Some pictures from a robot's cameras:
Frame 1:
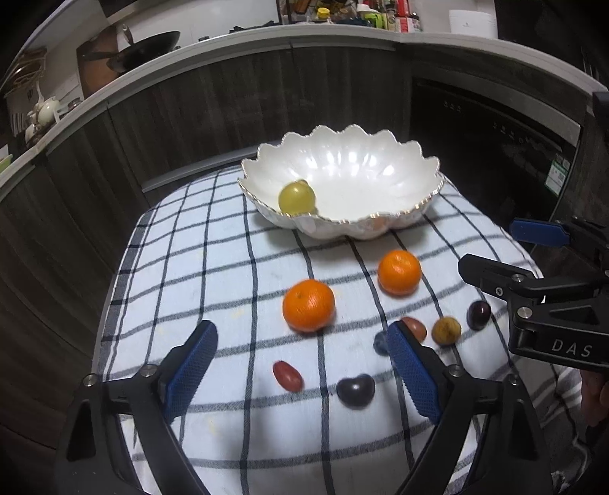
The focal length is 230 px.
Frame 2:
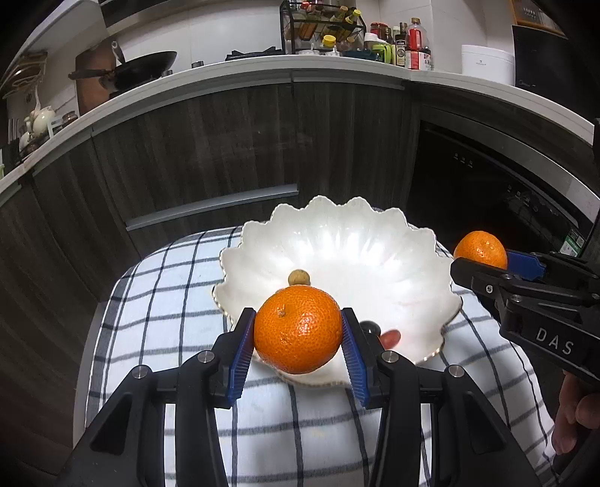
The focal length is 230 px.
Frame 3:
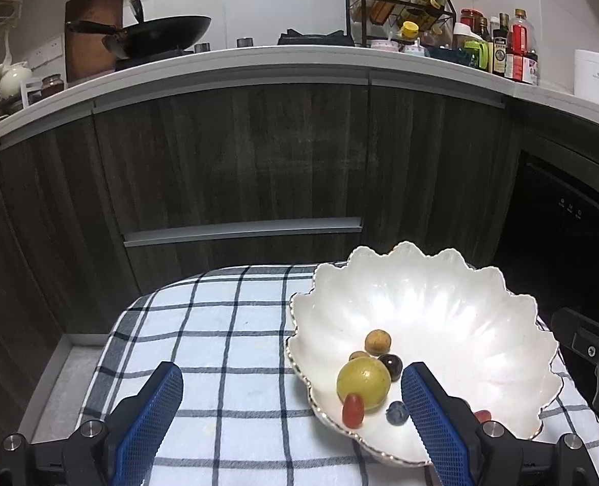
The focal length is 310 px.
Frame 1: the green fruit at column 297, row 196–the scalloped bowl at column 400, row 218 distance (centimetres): 12.5
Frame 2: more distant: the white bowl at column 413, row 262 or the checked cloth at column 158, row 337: white bowl
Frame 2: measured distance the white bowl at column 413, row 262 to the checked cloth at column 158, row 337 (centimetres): 36.1
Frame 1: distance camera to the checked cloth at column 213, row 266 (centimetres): 27.3
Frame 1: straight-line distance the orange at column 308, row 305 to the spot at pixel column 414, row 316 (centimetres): 10.4
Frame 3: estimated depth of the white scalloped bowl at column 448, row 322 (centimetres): 34.6
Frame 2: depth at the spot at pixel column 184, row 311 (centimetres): 28.4
